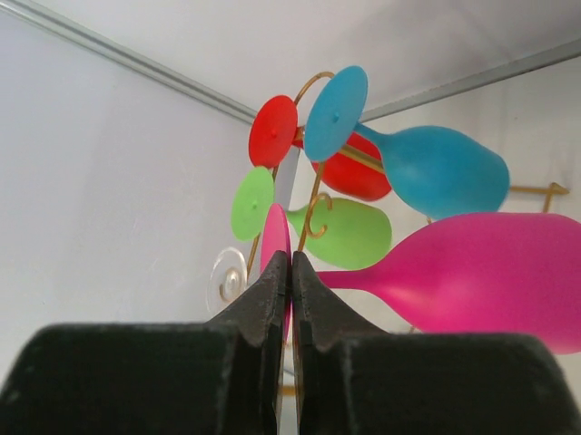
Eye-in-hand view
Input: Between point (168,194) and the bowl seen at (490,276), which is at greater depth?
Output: Point (168,194).
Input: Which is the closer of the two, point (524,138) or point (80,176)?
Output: Point (524,138).
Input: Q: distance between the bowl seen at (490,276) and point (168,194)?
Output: 71.5 cm.
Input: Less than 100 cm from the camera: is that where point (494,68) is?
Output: Yes.
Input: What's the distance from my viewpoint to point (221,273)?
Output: 35.9 cm.
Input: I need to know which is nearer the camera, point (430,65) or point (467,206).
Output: Point (467,206).
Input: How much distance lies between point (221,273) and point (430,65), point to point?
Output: 48.8 cm.
